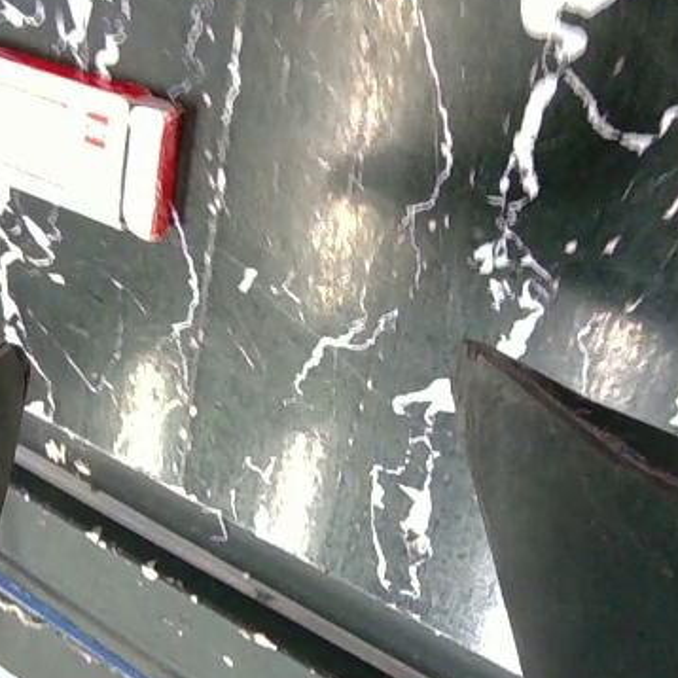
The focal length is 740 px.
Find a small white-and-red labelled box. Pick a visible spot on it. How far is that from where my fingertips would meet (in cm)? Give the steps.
Where the fingertips would meet: pixel (241, 364), depth ~ 14.9 cm
Small white-and-red labelled box: pixel (69, 144), depth ~ 21.5 cm
Forward = object depth - fingertip depth = 21.5 - 14.9 = 6.6 cm
Right of the fingertips ~ -5.1 cm
Down from the fingertips ~ -5.5 cm
Straight-line distance = sqrt(forward**2 + right**2 + down**2) = sqrt(6.6**2 + (-5.1)**2 + (-5.5)**2) = 10.0 cm
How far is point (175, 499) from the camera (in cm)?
28.0
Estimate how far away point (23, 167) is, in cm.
22.9
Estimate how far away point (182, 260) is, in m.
0.224
